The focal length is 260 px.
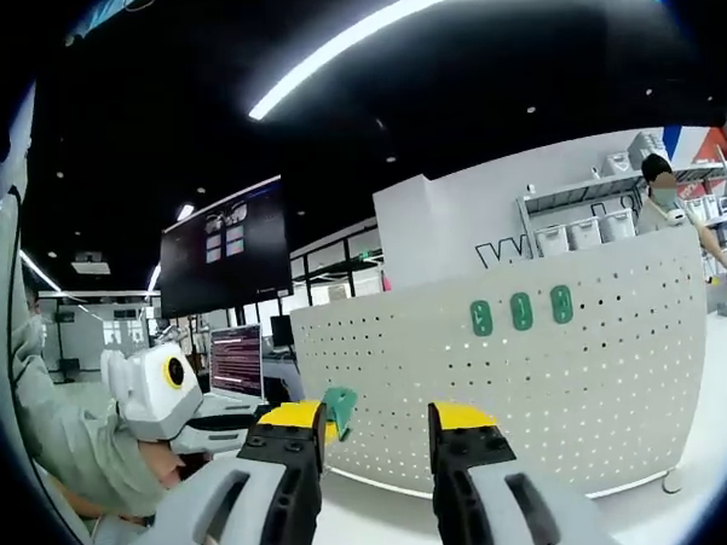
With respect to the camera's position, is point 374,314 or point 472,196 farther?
point 472,196

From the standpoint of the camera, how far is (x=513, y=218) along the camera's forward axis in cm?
234.5

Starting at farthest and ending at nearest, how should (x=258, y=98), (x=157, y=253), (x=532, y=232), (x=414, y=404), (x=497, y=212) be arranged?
(x=157, y=253) > (x=497, y=212) > (x=532, y=232) > (x=258, y=98) > (x=414, y=404)

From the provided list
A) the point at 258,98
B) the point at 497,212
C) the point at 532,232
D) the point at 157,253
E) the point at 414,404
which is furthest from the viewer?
the point at 157,253

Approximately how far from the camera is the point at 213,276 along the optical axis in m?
0.697

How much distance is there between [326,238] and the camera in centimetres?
465.2

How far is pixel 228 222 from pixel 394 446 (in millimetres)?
736

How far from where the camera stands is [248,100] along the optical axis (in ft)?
5.359

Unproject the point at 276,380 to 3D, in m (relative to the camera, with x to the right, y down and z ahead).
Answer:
(-0.939, 1.139, 2.456)

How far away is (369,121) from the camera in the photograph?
220.5 centimetres

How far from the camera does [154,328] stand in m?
3.766

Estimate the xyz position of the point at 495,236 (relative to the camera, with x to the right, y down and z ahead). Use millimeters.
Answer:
(1404, -401, 2470)

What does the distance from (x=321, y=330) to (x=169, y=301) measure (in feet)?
2.268

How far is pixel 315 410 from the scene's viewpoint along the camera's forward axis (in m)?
0.089

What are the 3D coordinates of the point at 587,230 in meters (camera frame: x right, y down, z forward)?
(1.813, -0.374, 1.474)

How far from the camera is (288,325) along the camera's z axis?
276.1 cm

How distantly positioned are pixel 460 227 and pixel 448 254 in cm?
34.3

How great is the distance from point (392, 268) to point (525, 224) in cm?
162.6

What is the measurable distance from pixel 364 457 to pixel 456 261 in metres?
2.598

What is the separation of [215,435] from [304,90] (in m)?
2.318

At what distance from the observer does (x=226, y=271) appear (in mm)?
685

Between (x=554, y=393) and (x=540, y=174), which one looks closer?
(x=554, y=393)
